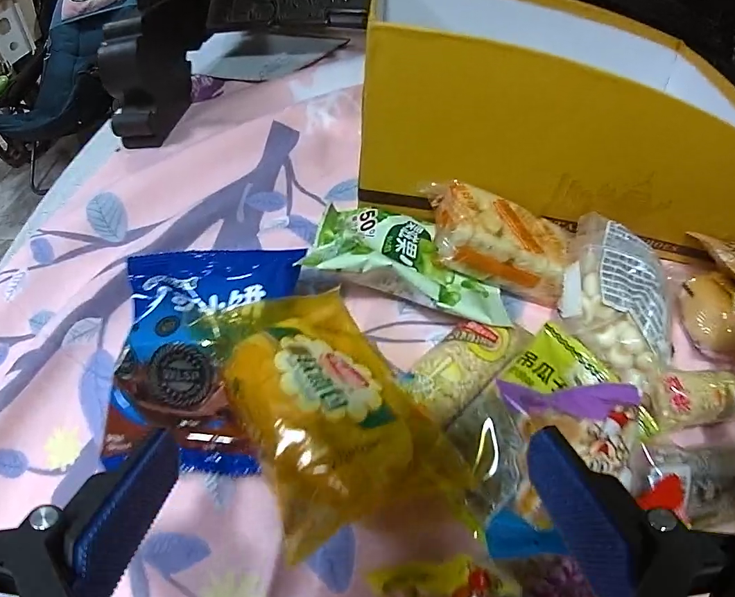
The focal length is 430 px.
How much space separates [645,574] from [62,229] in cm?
32.6

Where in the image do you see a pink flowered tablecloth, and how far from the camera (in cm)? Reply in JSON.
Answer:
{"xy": [184, 195], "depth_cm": 25.9}

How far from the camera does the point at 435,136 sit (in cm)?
21.2

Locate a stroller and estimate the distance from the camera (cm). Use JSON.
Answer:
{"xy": [60, 53], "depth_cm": 126.0}

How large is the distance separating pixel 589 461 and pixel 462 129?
0.17 meters

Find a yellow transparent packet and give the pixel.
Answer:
(323,413)

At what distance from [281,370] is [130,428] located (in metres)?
0.08

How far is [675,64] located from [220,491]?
0.54 meters

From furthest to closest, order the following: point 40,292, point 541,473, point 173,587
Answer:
point 40,292 > point 173,587 > point 541,473

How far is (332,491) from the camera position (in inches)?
4.65

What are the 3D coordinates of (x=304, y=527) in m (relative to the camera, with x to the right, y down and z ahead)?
(-0.020, 0.073, 0.121)

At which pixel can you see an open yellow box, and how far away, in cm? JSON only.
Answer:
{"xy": [559, 130], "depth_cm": 19.5}

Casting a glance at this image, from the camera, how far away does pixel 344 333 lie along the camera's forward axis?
0.16 m

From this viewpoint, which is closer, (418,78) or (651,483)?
(651,483)

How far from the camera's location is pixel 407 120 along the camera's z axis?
0.21m

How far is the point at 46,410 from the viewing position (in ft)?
0.56

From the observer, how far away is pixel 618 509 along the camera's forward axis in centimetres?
6.9

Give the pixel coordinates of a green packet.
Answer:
(392, 254)

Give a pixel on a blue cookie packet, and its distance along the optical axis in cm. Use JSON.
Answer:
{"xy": [193, 352], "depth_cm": 16.7}

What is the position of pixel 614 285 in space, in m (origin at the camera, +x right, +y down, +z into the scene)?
(0.124, -0.007, 0.189)

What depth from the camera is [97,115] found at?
119.8 cm

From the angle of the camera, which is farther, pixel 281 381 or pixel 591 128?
pixel 591 128

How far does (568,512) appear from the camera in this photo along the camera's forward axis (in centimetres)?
8.3
